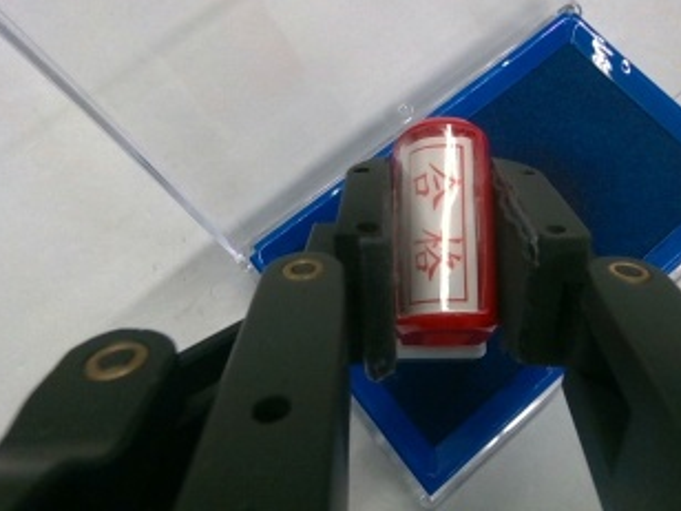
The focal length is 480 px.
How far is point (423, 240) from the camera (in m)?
0.101
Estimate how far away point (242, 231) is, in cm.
15.6
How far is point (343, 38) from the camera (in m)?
0.178
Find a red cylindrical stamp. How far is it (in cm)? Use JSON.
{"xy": [443, 228], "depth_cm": 10.0}
